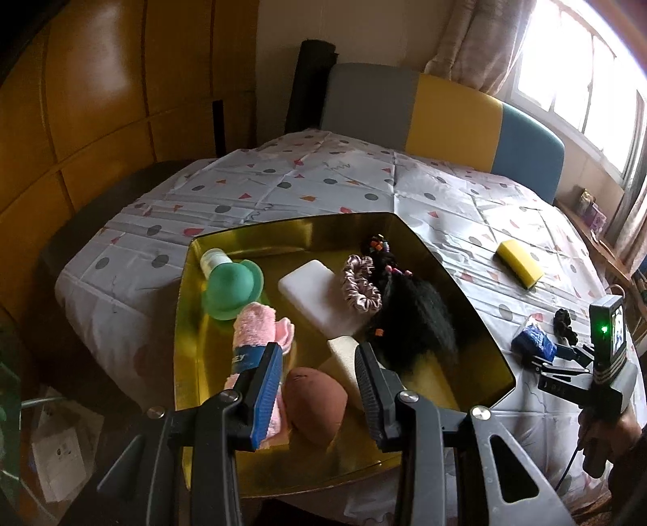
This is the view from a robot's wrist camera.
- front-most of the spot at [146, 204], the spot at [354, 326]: spot at [354, 326]
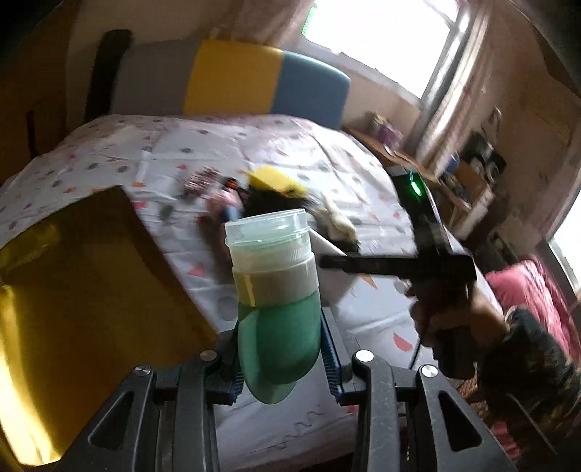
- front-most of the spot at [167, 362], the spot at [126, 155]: spot at [167, 362]
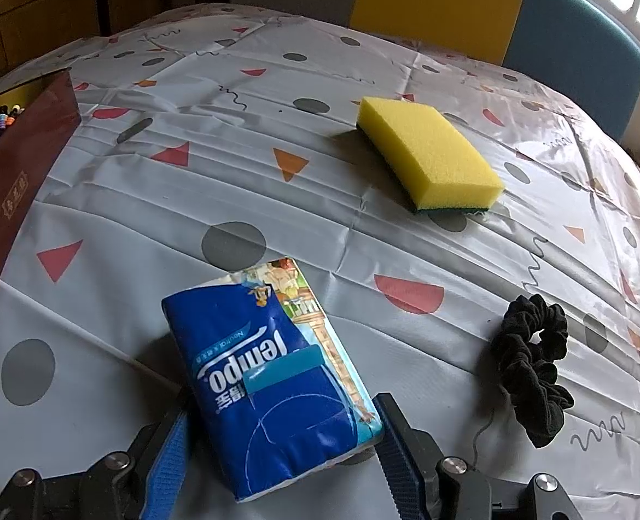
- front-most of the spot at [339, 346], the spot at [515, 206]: spot at [339, 346]
